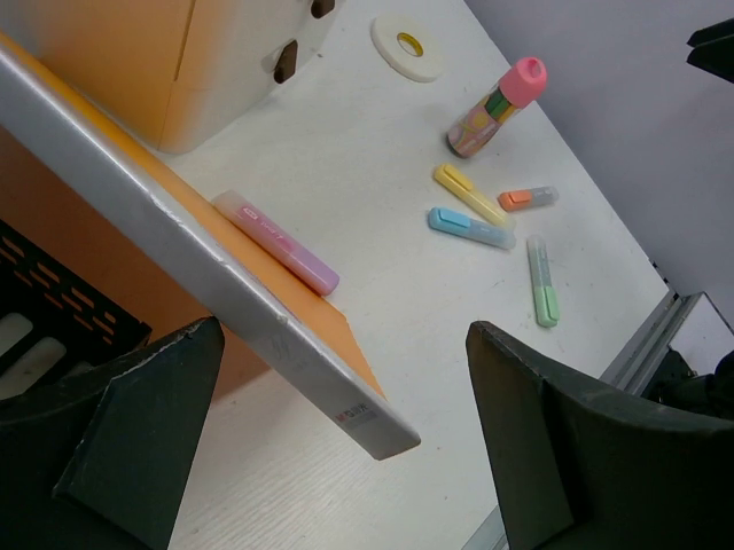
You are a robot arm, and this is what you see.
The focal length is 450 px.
**To put a marker next to the green highlighter at (544, 292) on the side nearest the pink highlighter at (237, 211), should it go on the right or left of the green highlighter at (544, 292) in the photo? Answer in JSON.**
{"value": "left"}

**To swap the green highlighter at (544, 292) and the pink highlighter at (237, 211), which way should someone at the camera slide the pink highlighter at (237, 211), left or right? Answer in JSON.**
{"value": "right"}

